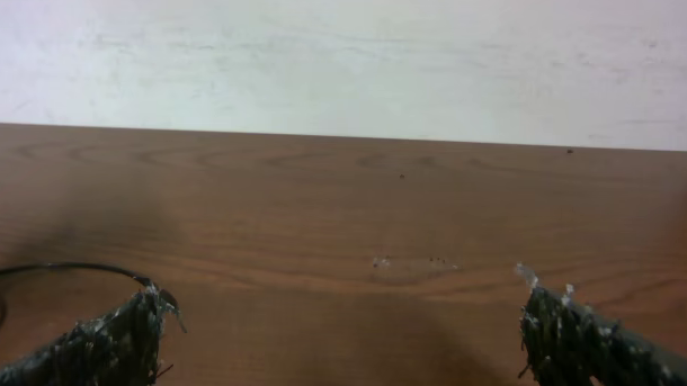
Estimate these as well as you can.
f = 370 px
Operator: depth of the surface at (x=402, y=77)
Tell me briefly.
Robot: I'd estimate 54.9 cm.
Operator: Please tell me the depth of the surface at (x=523, y=104) as seen from the camera. Tell me briefly.
Robot: It's about 56.3 cm away.
Operator: From the camera's point of view, is the surface at (x=76, y=158) more than 100 cm away? Answer yes or no.
Robot: no
Operator: If you measured straight from the surface at (x=214, y=314) to the surface at (x=76, y=158) with a ruler, what would you get? Tell me briefly.
Robot: I'd say 38.8 cm.
Operator: Compared with the surface at (x=455, y=120), is the surface at (x=502, y=10) closer to the camera? Answer yes or no.
Robot: yes
Operator: Which is the far one, the surface at (x=400, y=146) or the surface at (x=214, y=314)? Tell me briefly.
Robot: My answer is the surface at (x=400, y=146).
Operator: Distance of the surface at (x=455, y=120) relative to the surface at (x=400, y=146)? Tell me briefly.
Robot: I'd say 9.7 cm.
